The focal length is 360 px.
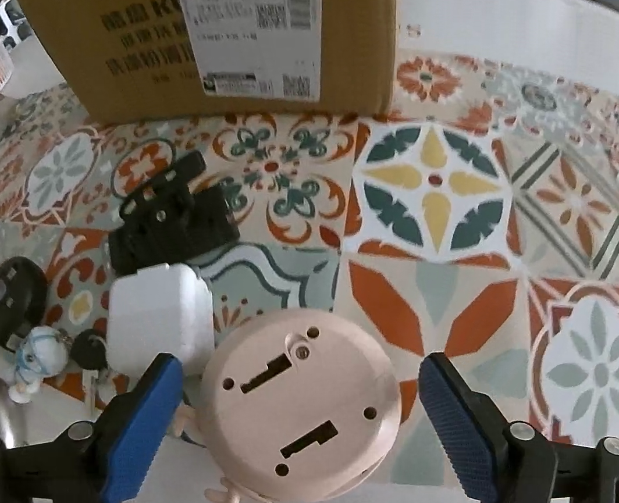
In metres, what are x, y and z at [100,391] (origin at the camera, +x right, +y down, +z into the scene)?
(-0.105, 0.070, 0.149)

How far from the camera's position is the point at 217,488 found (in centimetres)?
12.3

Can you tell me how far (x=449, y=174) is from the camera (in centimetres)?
18.5

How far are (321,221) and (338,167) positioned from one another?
0.037 meters

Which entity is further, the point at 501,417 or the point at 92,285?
the point at 92,285

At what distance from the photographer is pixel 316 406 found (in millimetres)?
107

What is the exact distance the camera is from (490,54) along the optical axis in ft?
0.797

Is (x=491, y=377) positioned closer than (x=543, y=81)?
Yes

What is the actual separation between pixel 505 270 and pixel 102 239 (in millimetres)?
224

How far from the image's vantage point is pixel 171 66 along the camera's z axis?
0.188m

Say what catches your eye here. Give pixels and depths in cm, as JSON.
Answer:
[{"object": "white charger block", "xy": [159, 321], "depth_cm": 13.2}, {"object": "pink round toy", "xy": [301, 406], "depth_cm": 10.7}]

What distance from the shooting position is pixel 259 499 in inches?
3.82

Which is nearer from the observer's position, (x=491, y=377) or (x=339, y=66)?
(x=491, y=377)

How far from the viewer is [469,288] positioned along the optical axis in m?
0.154

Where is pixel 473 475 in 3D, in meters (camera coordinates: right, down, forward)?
(0.040, 0.054, 0.068)

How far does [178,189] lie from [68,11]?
151 mm

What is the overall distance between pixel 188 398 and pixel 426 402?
0.101 meters

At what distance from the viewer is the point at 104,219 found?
20.0cm
